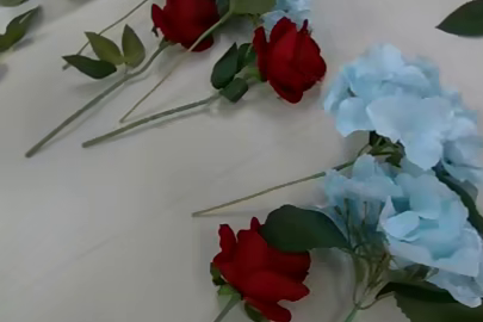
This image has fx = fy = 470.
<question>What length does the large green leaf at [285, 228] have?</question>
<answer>6.2 cm</answer>
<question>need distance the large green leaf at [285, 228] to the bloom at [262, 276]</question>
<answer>4.2 cm</answer>
